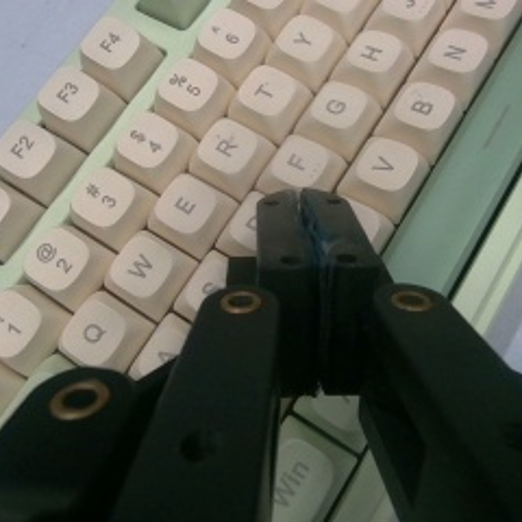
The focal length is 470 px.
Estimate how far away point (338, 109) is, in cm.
15.2
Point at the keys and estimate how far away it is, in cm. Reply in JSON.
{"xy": [227, 148], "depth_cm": 15.2}
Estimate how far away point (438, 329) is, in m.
0.073
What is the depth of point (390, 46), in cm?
15.6
